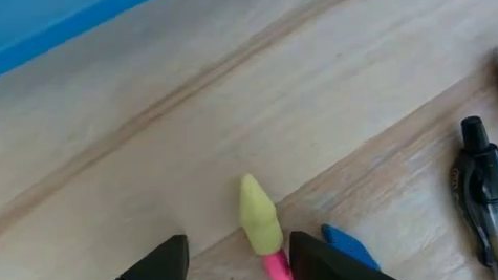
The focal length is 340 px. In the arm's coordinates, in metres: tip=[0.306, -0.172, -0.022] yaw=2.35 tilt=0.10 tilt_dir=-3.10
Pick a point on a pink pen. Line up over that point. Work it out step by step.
Pink pen: at (279, 266)
Going straight down, the gripper lands at: (233, 243)
Gap right in the image ≈ 0.011 m
Gap up in the image ≈ -0.001 m
Image right, in the arm's axes = (cos(yaw), sin(yaw)) = (cos(2.35), sin(2.35)) = (-0.703, 0.711)
Image up, in the arm's axes = (-sin(yaw), cos(yaw)) = (-0.711, -0.703)
Move = gap right * image right + gap up * image up = 0.011 * (-0.703, 0.711) + (-0.001) * (-0.711, -0.703) = (-0.007, 0.009) m
Goal = tip + move = (0.306, -0.172) + (-0.007, 0.009) = (0.299, -0.163) m
Distance to move = sqrt((-0.007)^2 + 0.009^2) = 0.011 m
Lined up to begin with (within 0.02 m)? 0.011 < 0.02, so yes
